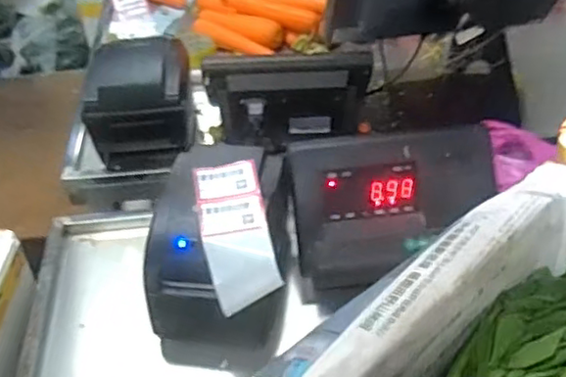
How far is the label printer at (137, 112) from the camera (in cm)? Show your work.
Edges: (136, 38), (136, 170)
Physical size ≈ 20.3 cm
Size in the image = 170 − 38 = 132 px
Focal length ≈ 640 px
Depth = focal length × physical size ÷ size in the image = 640 × 20.3 ÷ 132 = 98.4 cm
